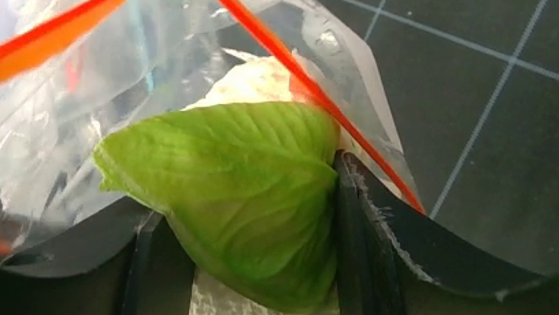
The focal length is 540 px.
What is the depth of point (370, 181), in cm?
11.6
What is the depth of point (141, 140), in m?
0.103
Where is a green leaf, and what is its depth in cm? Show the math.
Position in the image: (239, 175)
Edges: (212, 274), (217, 106)
Apparent span = √((217 - 212)² + (274 - 106)²) = 168 px
Real span ≈ 3.5 cm
Depth = focal length × real span / apparent span = 540 × 3.5 / 168 = 11.2 cm
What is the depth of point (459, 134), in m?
0.308
